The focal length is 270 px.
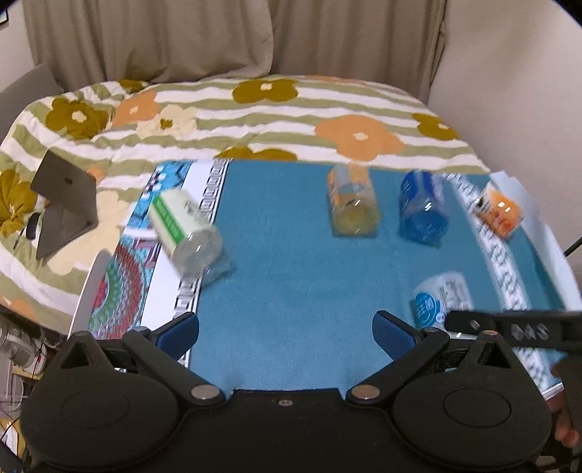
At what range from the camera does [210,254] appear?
0.287 m

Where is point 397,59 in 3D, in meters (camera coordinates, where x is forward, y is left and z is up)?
(1.081, -0.591, 1.028)

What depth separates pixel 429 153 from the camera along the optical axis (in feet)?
2.452

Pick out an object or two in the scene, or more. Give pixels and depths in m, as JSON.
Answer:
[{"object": "orange cup", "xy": [498, 211], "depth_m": 0.321}, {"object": "blue cup", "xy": [422, 207], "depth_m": 0.292}, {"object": "yellow-orange cup", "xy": [351, 204], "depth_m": 0.291}, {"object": "flowered striped quilt", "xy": [255, 120], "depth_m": 0.828}, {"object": "grey laptop", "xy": [64, 204], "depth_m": 0.492}, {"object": "green-labelled cup", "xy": [184, 227], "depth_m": 0.257}]

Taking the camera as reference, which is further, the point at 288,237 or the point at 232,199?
the point at 232,199

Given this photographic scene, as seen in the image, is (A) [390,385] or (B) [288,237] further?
(B) [288,237]

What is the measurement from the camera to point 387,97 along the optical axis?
3.267ft

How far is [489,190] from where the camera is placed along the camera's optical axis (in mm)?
329

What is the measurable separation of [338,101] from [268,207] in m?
0.792

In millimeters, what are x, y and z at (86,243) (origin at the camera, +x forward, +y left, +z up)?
(528, 482, 22)

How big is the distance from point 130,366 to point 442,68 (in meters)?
1.550

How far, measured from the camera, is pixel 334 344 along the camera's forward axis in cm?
25.8

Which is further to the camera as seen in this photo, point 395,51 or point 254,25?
point 395,51

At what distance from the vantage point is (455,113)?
975mm

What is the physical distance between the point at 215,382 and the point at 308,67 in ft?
4.687

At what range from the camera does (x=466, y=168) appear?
66.5cm

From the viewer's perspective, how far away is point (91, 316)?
244 millimetres

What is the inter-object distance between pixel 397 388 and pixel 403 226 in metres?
0.293
